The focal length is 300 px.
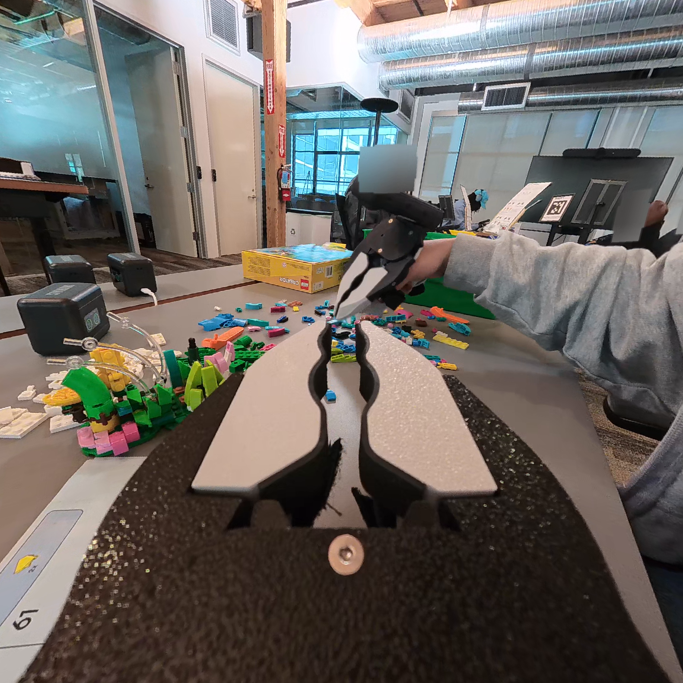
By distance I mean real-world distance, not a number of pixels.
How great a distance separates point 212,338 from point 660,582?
489 mm

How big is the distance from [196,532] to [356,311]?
35.1 cm

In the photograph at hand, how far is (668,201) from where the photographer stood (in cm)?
498.9

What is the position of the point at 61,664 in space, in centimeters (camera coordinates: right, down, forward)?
(-3.9, 4.4, 4.1)

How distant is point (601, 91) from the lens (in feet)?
15.191

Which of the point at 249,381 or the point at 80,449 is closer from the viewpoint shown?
the point at 249,381

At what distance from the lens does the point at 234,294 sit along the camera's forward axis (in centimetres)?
56.7

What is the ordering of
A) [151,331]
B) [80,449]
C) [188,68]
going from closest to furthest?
[80,449], [151,331], [188,68]

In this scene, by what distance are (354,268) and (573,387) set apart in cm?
30.1

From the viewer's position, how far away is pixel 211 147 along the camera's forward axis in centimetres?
418.0

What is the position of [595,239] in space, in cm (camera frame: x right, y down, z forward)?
(230.0, -92.1, 273.3)

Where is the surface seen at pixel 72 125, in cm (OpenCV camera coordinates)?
(-261.1, -208.3, 295.0)

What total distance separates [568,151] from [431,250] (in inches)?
232.75

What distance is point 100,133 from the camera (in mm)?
3155

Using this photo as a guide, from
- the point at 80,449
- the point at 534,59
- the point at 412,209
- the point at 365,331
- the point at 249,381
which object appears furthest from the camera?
the point at 534,59

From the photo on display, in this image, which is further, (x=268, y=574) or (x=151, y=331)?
(x=151, y=331)

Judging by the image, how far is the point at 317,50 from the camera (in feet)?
13.715

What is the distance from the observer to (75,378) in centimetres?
19.2

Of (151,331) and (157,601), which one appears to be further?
(151,331)

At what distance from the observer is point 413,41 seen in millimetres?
3902

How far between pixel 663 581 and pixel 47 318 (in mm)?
616

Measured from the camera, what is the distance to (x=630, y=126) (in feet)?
16.167

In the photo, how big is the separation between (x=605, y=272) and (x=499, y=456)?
0.388 meters
